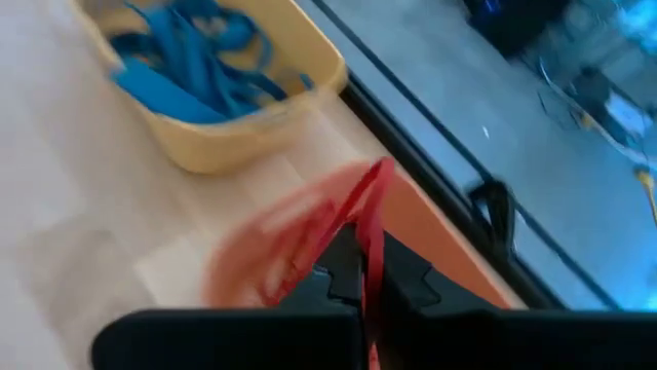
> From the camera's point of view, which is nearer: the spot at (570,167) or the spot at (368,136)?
In the depth comparison of the spot at (570,167) and the spot at (368,136), the closer one is the spot at (368,136).
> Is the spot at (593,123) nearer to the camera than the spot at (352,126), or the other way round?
Checking the spot at (352,126) against the spot at (593,123), the one with less depth is the spot at (352,126).
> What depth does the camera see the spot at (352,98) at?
The depth at the spot at (352,98) is 34 cm.
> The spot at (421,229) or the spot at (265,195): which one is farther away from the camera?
Of the spot at (421,229) and the spot at (265,195), the more distant from the viewpoint is the spot at (265,195).
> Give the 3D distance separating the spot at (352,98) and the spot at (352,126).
The distance of the spot at (352,98) from the spot at (352,126) is about 3 cm.
